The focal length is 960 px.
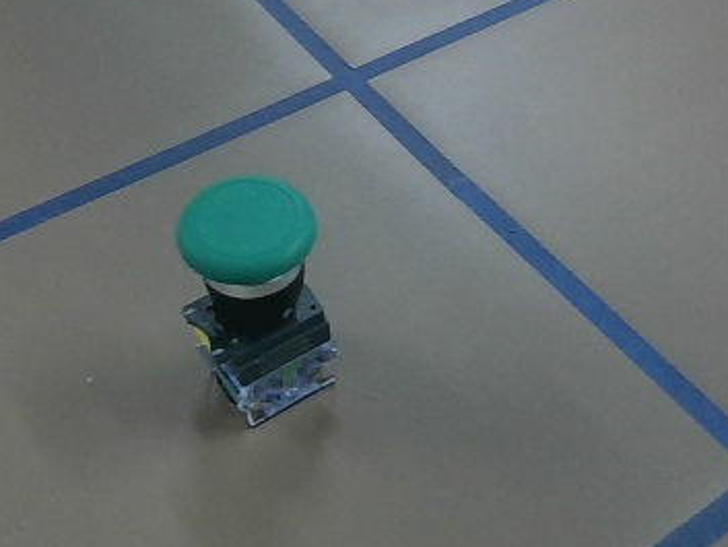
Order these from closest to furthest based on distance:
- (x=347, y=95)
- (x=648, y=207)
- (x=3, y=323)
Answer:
(x=3, y=323)
(x=648, y=207)
(x=347, y=95)

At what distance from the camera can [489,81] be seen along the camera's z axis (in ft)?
1.389

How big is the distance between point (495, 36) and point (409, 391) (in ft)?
0.650

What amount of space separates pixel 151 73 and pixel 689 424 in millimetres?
274

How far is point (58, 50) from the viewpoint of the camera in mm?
446

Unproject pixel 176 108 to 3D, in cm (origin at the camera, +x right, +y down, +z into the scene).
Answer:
(-8.0, -7.0, 41.8)

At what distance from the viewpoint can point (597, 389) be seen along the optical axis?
0.319 metres

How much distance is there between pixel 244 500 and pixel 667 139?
228 mm

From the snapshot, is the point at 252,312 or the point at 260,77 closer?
the point at 252,312

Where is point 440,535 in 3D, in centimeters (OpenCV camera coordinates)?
(2.3, 8.0, 28.8)

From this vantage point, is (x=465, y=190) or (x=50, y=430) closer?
(x=50, y=430)

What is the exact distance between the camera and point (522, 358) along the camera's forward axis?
32.9cm

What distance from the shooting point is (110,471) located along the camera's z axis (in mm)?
307

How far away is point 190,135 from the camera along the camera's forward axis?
0.407m

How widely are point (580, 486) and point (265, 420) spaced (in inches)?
4.08

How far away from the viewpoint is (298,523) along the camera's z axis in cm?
29.3

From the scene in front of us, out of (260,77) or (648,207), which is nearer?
(648,207)

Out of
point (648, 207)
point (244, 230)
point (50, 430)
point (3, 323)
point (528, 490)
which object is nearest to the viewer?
point (244, 230)

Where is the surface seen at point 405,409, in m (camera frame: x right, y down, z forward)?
(0.014, 0.045, 0.317)

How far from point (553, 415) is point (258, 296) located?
4.30 inches

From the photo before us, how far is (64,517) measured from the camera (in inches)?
11.71

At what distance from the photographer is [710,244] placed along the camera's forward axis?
1.174 ft

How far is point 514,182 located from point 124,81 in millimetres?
179
